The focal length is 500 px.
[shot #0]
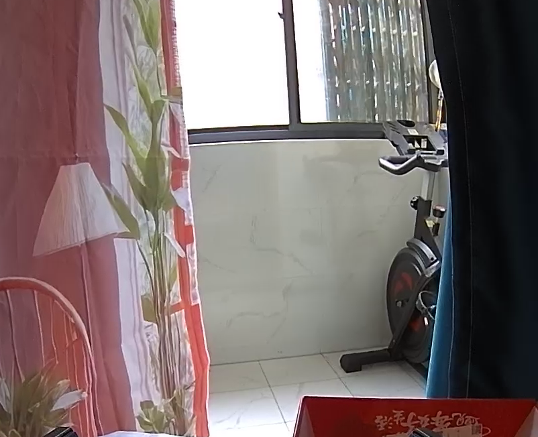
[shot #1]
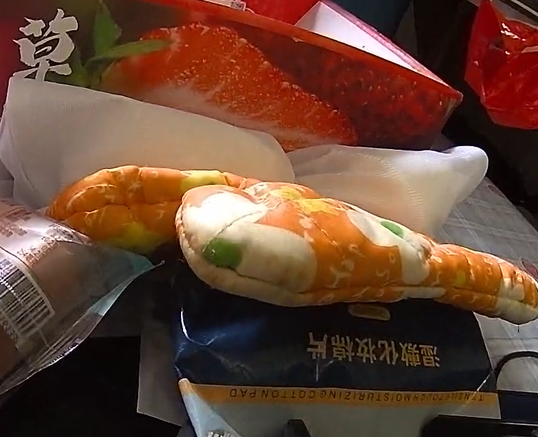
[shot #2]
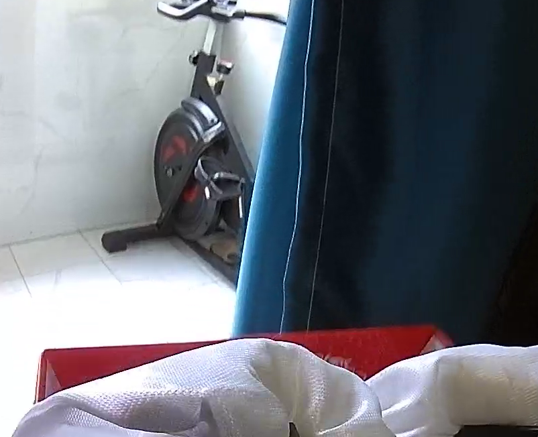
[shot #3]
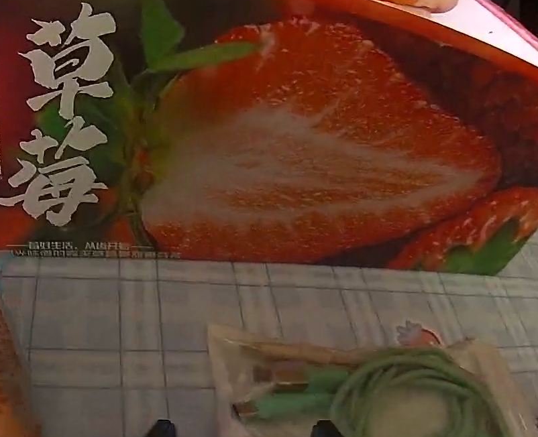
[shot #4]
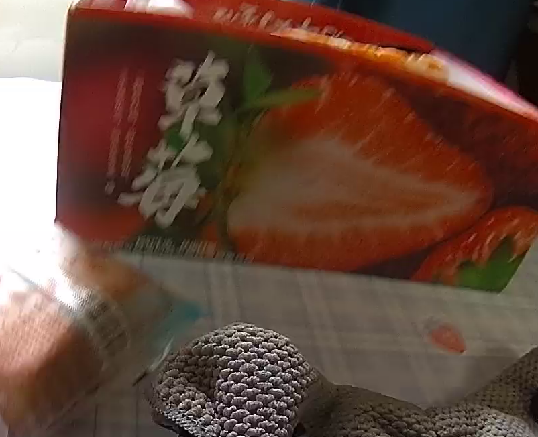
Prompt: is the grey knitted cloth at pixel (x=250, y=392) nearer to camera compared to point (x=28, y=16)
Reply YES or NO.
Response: YES.

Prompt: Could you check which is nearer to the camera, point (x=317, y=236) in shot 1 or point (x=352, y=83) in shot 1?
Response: point (x=317, y=236) in shot 1

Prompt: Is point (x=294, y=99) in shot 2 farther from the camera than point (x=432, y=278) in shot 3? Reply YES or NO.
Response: YES.

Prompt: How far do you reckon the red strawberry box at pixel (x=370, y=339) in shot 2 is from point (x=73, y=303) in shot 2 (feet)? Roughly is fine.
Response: 4

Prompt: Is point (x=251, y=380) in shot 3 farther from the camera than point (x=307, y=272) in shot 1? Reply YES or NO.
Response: YES.

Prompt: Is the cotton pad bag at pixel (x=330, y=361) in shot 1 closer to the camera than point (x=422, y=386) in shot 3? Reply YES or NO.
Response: YES.

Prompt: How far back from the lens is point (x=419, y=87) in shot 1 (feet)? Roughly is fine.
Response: 1

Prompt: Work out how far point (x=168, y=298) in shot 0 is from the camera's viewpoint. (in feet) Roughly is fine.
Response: 3

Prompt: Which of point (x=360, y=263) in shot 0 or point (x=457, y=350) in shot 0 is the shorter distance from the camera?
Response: point (x=457, y=350) in shot 0

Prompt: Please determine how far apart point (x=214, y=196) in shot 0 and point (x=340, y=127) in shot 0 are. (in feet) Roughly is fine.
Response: 2

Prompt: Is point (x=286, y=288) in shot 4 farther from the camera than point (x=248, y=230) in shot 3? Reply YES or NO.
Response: YES.

